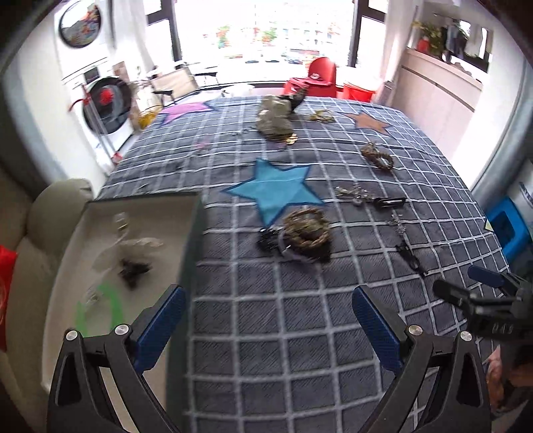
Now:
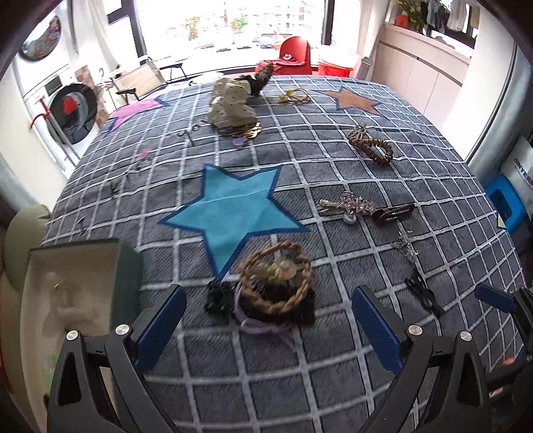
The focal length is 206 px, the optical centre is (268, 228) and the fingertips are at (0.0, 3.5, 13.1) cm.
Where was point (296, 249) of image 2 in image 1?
[320, 214]
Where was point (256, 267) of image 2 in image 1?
[293, 221]
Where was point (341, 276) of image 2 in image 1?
[349, 235]
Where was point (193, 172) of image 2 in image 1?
[247, 161]
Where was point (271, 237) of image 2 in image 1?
[303, 207]
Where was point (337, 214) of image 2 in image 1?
[348, 198]
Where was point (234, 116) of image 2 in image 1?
[277, 126]
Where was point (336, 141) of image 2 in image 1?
[351, 152]
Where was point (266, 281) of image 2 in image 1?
[300, 228]
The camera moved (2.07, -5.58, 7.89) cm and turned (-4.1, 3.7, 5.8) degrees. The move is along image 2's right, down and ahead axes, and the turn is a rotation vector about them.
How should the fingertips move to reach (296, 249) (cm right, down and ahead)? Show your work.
Same point in image 1: (320, 214)
Lens distortion: small
Corrected for the turn = (320, 214) rotated by (4.1, -3.7, -5.8) degrees = (304, 195)
Disparity in y = 195 − 249 = -54 px
Pixels from centre = 195 − 228 = -33 px
Depth = (focal length × move down − pixels from centre × move ahead) ÷ disparity = (206 × (-5.58) − (-33) × 7.89) ÷ (-54) = (-1149.48 − (-260.37)) ÷ (-54) = -889.11 ÷ (-54) = 16.5 cm
Right of the camera = (x − centre x) × depth ÷ focal length = (296 − 268) × 16.5 ÷ 206 = 2.2 cm
Down from the camera = (y − centre y) × depth ÷ focal length = (249 − 228) × 16.5 ÷ 206 = 1.7 cm
From the fingertips = (right, down, depth) − fingertips = (2.2, 1.7, 16.5) − (0.0, 3.5, 13.1) = (2.2, -1.8, 3.4) cm
Between the fingers? no
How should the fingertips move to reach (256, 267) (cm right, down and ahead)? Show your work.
Same point in image 1: (293, 221)
Lens distortion: small
Corrected for the turn = (293, 221) rotated by (4.1, -3.7, -5.8) degrees = (278, 204)
Disparity in y = 204 − 267 = -63 px
Pixels from centre = 204 − 228 = -24 px
Depth = (focal length × move down − pixels from centre × move ahead) ÷ disparity = (206 × (-5.58) − (-24) × 7.89) ÷ (-63) = (-1149.48 − (-189.36)) ÷ (-63) = -960.12 ÷ (-63) = 15.2 cm
Right of the camera = (x − centre x) × depth ÷ focal length = (256 − 268) × 15.2 ÷ 206 = -0.9 cm
Down from the camera = (y − centre y) × depth ÷ focal length = (267 − 228) × 15.2 ÷ 206 = 2.9 cm
From the fingertips = (right, down, depth) − fingertips = (-0.9, 2.9, 15.2) − (0.0, 3.5, 13.1) = (-0.9, -0.6, 2.1) cm
Between the fingers? no
